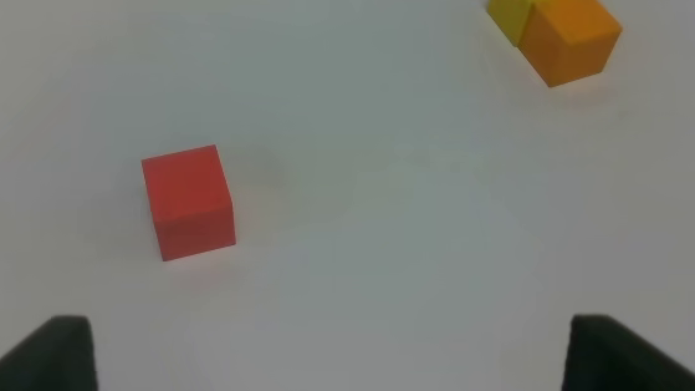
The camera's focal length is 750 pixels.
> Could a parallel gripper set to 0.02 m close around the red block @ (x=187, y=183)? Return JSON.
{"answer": false}
